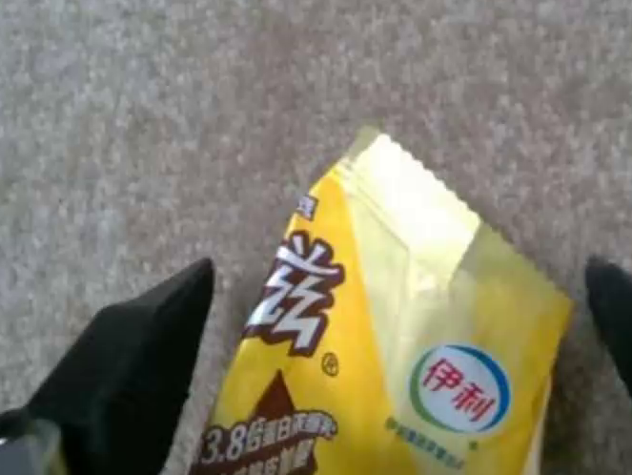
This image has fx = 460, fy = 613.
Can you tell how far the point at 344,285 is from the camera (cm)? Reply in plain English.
I'd say 10.2 cm.

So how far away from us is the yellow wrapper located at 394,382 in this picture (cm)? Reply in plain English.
That's 9.9 cm.

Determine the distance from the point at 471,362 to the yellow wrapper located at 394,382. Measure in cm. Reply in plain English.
It's about 1.7 cm.

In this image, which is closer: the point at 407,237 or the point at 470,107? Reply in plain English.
The point at 407,237, I think.

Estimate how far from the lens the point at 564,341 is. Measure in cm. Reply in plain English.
11.4 cm or so.

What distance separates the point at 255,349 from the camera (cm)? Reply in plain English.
Looks like 10.2 cm.

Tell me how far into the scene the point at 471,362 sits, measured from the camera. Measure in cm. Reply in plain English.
Maybe 9.4 cm.

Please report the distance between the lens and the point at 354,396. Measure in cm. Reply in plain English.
Around 10.2 cm.

